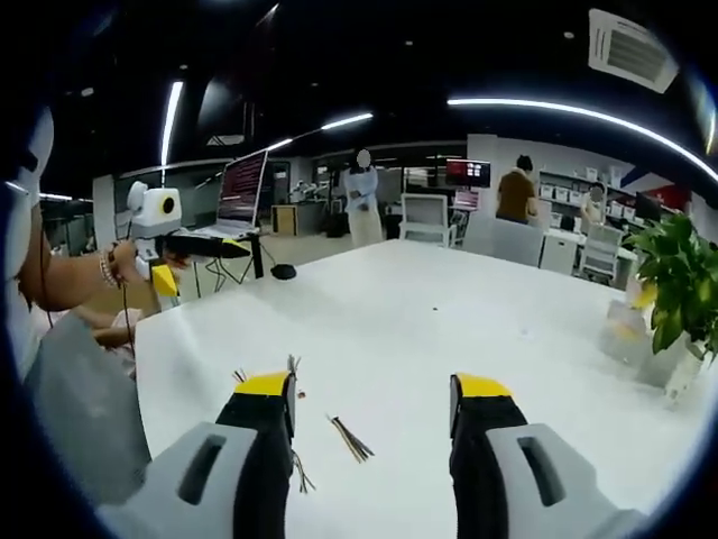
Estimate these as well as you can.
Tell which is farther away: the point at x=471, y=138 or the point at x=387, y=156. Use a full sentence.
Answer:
Of the point at x=471, y=138 and the point at x=387, y=156, the one with the larger depth is the point at x=387, y=156.
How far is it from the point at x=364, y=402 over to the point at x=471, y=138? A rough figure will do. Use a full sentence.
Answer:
Between the point at x=364, y=402 and the point at x=471, y=138, the distance is 5.9m.
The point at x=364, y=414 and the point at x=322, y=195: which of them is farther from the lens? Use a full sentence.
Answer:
Of the point at x=364, y=414 and the point at x=322, y=195, the one sitting further away is the point at x=322, y=195.
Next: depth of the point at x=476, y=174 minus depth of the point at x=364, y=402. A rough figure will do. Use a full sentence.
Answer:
From the camera, the point at x=476, y=174 is more distant than the point at x=364, y=402 by 2.5m.
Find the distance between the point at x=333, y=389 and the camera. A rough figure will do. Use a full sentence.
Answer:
Along the camera's viewing axis, the point at x=333, y=389 is 0.3m out.
